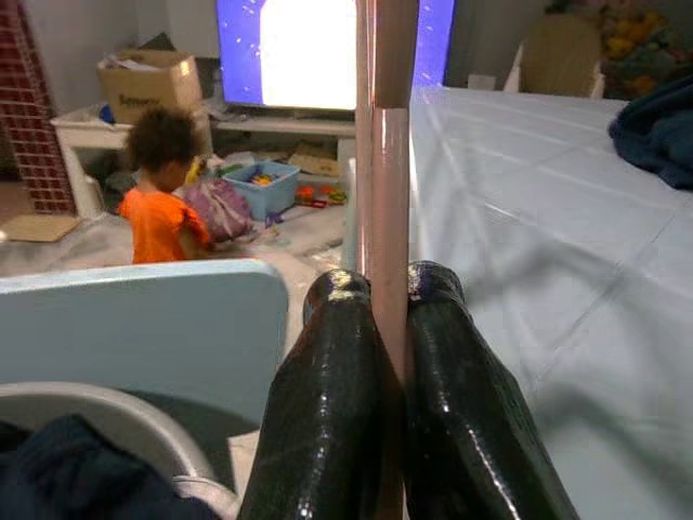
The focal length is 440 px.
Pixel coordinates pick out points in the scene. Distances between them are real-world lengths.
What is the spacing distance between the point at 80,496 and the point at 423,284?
267 millimetres

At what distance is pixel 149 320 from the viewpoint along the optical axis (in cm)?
37.9

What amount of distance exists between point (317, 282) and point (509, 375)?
0.043 m

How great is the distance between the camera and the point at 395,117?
83mm

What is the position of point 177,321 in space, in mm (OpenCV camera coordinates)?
(-152, 55, 387)

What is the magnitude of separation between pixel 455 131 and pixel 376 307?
402mm

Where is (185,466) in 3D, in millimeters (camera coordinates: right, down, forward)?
(-103, 130, 274)

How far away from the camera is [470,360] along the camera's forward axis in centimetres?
6.5

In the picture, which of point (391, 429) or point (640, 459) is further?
point (640, 459)

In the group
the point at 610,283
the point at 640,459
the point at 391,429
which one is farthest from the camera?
the point at 610,283

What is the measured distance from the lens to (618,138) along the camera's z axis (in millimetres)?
397

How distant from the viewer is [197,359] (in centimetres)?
40.3

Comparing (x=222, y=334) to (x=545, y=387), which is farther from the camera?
(x=222, y=334)

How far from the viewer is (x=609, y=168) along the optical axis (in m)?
0.348

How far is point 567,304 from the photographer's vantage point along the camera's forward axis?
0.174m

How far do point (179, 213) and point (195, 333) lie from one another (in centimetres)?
96.1

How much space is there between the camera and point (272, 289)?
405mm

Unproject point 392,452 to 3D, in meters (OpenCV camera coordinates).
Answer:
(0.007, 0.033, 0.074)

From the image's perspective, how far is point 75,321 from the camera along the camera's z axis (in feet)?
1.181

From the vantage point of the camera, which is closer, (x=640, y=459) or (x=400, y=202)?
(x=400, y=202)

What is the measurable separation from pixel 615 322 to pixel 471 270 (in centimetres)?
5.9

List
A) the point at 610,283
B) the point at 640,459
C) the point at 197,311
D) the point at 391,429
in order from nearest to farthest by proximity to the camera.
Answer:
the point at 391,429, the point at 640,459, the point at 610,283, the point at 197,311

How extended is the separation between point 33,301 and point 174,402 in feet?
0.483
